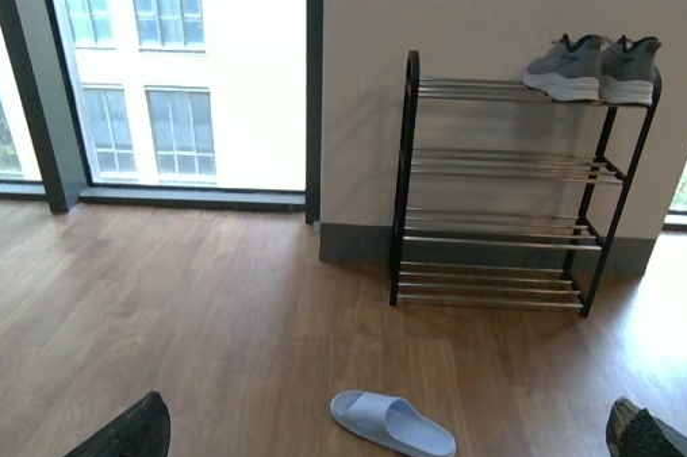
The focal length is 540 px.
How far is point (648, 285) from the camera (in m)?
1.266
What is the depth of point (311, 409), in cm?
91.2
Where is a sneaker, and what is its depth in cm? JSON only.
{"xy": [565, 73], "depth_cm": 98.4}
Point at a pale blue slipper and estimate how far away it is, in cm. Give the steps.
Pixel: (384, 419)
Opposite edges: (334, 398), (456, 447)
Size in pixels = √((456 − 334)² + (447 − 398)²) = 131 px
Real size ≈ 20.6 cm
Depth = focal length × real size ÷ size in pixels = 540 × 20.6 ÷ 131 = 84.9 cm
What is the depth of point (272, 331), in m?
1.104
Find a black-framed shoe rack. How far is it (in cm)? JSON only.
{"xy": [553, 233], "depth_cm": 129.2}
